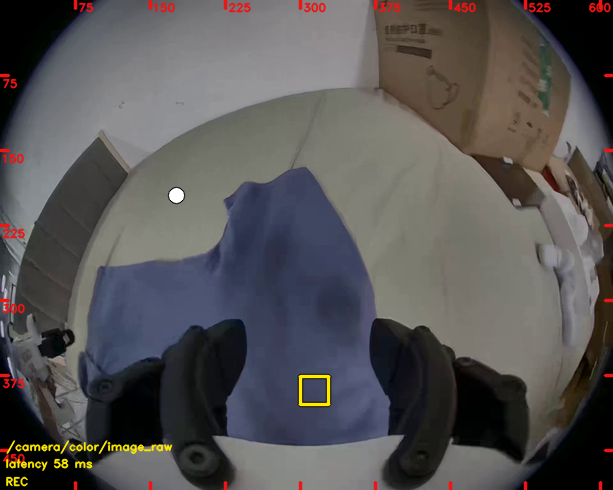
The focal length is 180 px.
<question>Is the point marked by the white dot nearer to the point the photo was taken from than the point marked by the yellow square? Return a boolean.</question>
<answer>false</answer>
